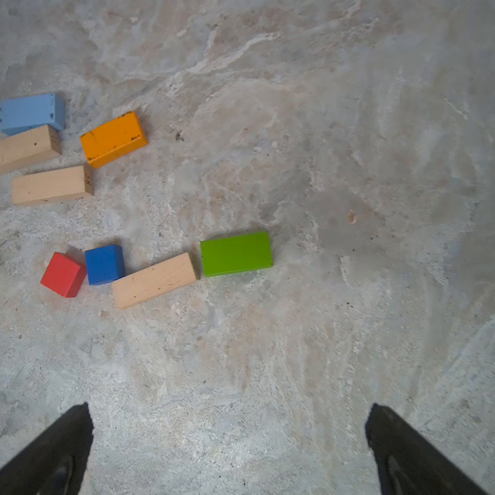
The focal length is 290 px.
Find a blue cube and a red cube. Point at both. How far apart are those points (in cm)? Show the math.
Blue cube: pixel (30, 112), depth ≈ 28.5 cm
Red cube: pixel (64, 275), depth ≈ 26.5 cm
Offset in the image plane ≈ 15.7 cm
Depth offset = 28.5 − 26.5 = 2.0 cm
Distance = √(offset in the image plane² + depth offset²) = √(15.7² + 2.0²) = 15.8 cm
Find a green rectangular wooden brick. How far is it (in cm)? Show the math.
Location: (237, 254)
Opposite edges: (202, 259), (270, 249)
Span in pixels = √((270 − 202)² + (259 − 249)²) = 69 px
Real span ≈ 5.9 cm
Distance = focal length × real span ÷ span in pixels = 290 × 5.9 ÷ 69 = 24.8 cm
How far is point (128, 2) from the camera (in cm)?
29.9
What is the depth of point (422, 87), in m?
0.258
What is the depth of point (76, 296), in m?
0.277
